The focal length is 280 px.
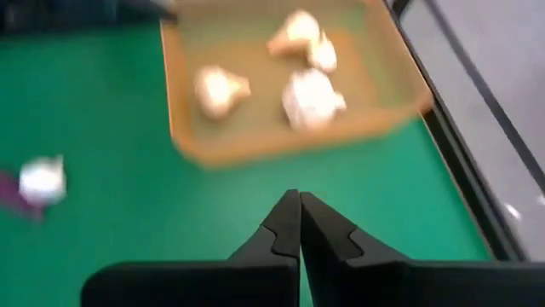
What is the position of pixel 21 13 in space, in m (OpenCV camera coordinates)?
(-0.309, -0.173, 0.333)

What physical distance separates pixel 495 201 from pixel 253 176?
25.4 cm

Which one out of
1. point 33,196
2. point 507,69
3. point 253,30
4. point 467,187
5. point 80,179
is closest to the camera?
point 33,196

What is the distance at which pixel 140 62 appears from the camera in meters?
0.34

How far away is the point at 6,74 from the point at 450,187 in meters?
0.52

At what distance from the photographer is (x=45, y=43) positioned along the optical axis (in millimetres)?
336

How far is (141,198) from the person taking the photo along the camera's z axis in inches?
10.66

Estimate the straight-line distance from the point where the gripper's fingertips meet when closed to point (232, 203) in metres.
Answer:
0.18

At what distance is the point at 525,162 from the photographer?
1329 millimetres

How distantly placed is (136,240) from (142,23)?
27.8 centimetres

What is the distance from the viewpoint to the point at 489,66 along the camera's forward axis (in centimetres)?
156.4

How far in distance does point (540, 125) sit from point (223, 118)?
1837mm

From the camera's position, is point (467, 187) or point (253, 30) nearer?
point (467, 187)

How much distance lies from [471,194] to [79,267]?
39.7 centimetres

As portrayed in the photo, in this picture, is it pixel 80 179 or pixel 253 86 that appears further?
pixel 253 86

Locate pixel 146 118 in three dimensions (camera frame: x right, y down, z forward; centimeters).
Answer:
(-14.3, -4.1, 30.6)

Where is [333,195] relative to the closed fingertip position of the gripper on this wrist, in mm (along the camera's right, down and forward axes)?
(52, 25, 180)

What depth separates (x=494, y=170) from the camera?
129.3cm

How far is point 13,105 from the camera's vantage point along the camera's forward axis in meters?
0.30

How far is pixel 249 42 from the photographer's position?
36.0 centimetres

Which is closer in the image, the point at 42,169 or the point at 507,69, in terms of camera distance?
the point at 42,169

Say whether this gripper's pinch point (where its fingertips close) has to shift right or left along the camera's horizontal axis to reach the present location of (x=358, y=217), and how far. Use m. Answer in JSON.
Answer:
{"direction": "right", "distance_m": 0.076}

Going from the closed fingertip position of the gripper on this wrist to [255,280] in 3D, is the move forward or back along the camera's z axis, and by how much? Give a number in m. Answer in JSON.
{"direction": "back", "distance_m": 0.075}

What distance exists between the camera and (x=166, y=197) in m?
0.27

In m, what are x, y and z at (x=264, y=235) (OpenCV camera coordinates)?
(-0.002, 0.020, 0.069)

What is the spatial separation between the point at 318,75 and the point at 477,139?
144.9 centimetres

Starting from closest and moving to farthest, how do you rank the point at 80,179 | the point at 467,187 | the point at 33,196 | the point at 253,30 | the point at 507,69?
1. the point at 33,196
2. the point at 80,179
3. the point at 467,187
4. the point at 253,30
5. the point at 507,69
